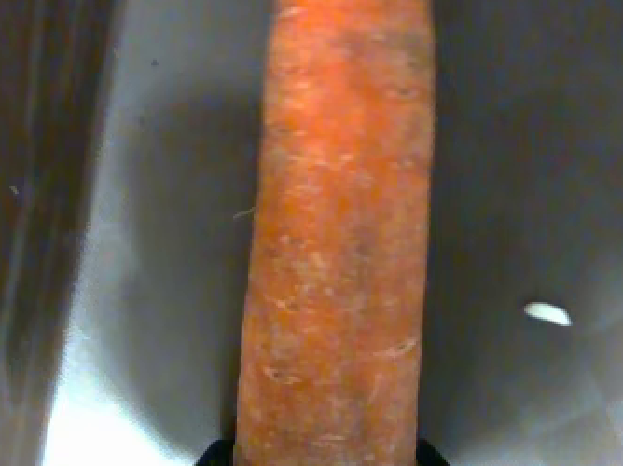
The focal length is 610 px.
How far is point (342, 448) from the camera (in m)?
0.07
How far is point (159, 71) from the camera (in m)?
0.08
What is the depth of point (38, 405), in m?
0.09
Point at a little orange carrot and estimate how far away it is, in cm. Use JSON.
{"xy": [336, 260], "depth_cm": 7.3}
